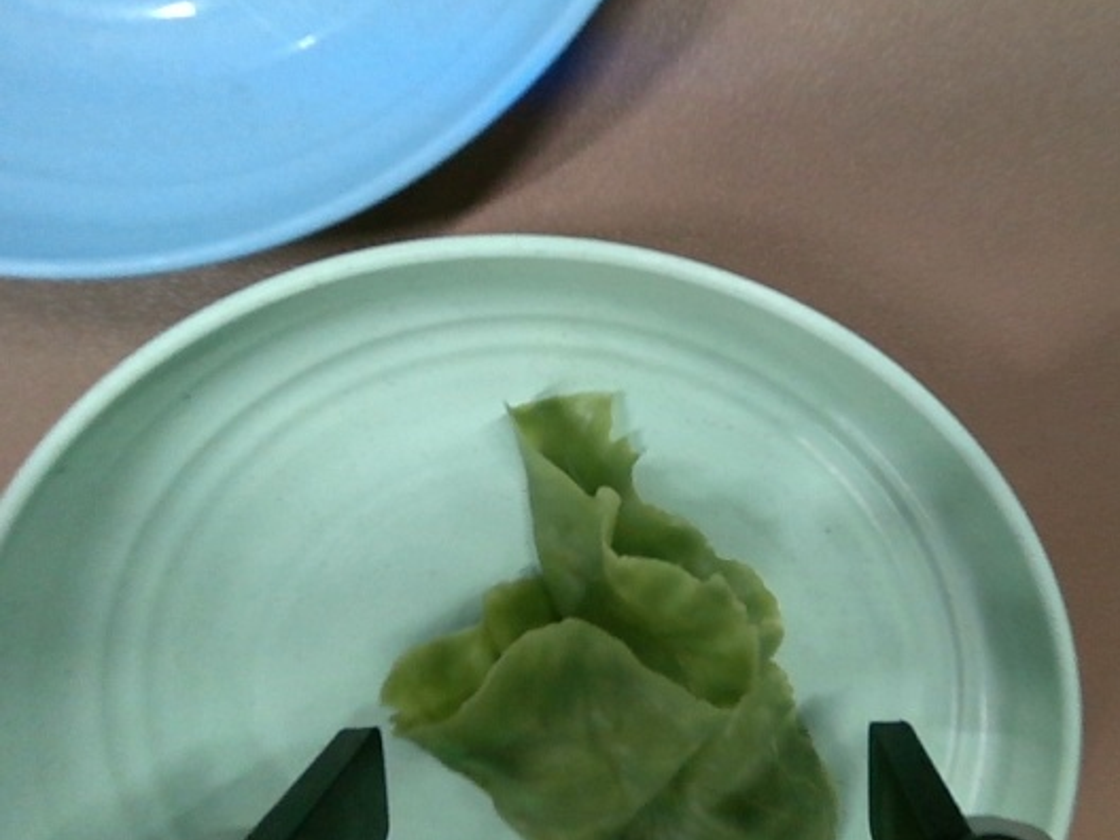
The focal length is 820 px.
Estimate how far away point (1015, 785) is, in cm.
15.3
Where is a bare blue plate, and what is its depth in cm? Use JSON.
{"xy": [255, 75], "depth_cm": 12.7}
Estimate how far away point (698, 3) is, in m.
0.14
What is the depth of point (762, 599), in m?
0.15
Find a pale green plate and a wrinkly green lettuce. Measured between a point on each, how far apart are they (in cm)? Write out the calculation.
Pale green plate: at (255, 518), depth ≈ 14.7 cm
Wrinkly green lettuce: at (628, 709), depth ≈ 12.8 cm
Difference in the image plane ≈ 7.4 cm
Depth difference = 14.7 - 12.8 = 1.9 cm
Distance = √(difference in the image plane² + depth difference²) = √(7.4² + 1.9²) = 7.6 cm
